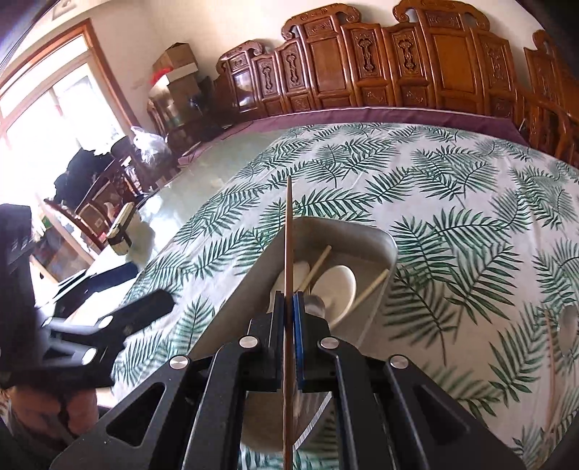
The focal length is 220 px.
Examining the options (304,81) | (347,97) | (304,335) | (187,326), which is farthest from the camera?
(304,81)

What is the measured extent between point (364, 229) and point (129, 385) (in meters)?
0.363

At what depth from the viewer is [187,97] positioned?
1409 mm

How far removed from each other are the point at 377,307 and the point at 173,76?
6.585 feet

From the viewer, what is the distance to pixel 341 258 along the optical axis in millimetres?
242

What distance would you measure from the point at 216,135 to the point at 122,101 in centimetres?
108.5

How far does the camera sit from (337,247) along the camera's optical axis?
24.1 cm

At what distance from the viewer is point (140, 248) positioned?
0.450 m

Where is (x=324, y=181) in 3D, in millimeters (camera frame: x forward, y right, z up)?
(369, 62, 107)

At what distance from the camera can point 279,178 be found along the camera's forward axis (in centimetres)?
42.8

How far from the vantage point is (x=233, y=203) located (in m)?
0.419

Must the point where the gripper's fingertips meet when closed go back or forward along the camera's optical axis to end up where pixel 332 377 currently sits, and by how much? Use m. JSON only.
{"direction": "back", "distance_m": 0.063}

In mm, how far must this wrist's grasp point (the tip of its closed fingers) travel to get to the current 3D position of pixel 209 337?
99

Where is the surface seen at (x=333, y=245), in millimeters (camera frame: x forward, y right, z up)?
(242, 50, -1)

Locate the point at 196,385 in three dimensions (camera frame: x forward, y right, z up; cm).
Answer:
(6.3, -3.3, -5.1)

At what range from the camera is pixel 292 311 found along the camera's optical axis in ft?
0.374

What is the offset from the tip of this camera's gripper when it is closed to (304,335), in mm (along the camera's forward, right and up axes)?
(-44, 6, -1)

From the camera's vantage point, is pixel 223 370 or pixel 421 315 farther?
pixel 421 315

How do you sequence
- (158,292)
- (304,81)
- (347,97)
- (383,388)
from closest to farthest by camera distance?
(383,388) → (158,292) → (347,97) → (304,81)

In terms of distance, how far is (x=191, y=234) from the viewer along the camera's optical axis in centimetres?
40.2

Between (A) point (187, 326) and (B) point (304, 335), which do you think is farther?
(A) point (187, 326)

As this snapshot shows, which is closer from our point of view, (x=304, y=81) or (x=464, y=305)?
(x=464, y=305)

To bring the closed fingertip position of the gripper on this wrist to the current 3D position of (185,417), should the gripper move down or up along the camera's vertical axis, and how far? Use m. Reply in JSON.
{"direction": "down", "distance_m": 0.018}

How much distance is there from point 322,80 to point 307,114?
24.2cm

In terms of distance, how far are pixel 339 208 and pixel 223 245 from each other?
18.5 cm

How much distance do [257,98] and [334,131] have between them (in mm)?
1160

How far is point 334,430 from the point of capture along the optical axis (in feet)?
0.430
